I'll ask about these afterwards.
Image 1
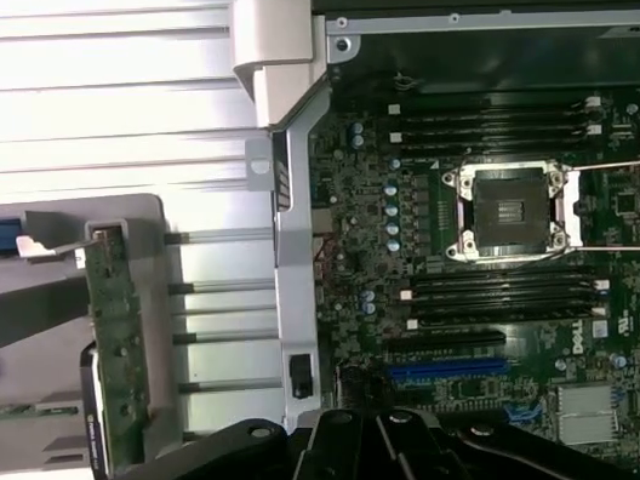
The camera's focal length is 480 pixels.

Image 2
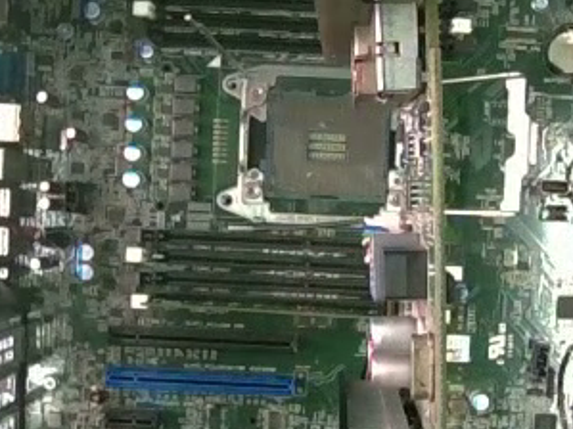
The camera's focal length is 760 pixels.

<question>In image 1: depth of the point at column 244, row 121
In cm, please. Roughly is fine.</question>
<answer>38 centimeters</answer>
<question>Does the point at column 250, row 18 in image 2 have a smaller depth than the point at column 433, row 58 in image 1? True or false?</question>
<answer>false</answer>
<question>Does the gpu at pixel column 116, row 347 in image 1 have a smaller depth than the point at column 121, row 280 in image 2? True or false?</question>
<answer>true</answer>
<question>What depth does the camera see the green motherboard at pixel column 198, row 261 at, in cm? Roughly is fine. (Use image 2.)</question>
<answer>37 centimeters</answer>
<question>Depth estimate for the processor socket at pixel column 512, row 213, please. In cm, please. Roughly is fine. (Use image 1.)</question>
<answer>36 centimeters</answer>
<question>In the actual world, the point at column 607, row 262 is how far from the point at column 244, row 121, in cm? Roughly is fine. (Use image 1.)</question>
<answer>30 centimeters</answer>
